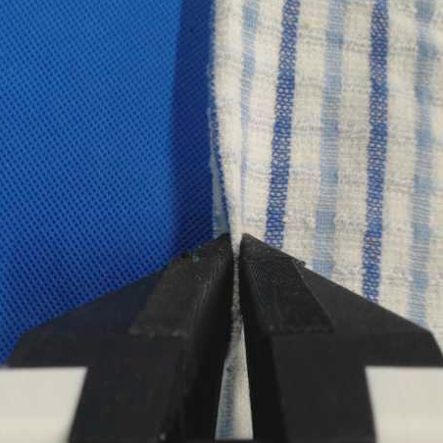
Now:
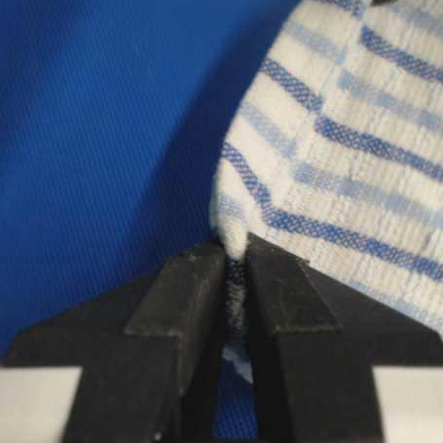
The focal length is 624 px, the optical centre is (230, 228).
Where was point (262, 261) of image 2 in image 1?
on the gripper
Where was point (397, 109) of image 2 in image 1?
out of view
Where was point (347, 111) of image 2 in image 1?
out of view
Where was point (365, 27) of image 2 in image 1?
out of view
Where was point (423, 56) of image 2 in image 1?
out of view
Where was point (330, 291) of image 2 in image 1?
on the gripper
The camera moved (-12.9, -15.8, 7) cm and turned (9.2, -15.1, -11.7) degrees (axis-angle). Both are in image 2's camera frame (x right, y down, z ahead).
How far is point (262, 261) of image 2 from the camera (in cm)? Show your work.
Match in image 1: it moves with the camera, so can't triangulate
Estimated depth ≈ 12.3 cm
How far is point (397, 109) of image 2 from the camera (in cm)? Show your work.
Match in image 1: out of view, so can't triangulate
Estimated depth ≈ 17.8 cm
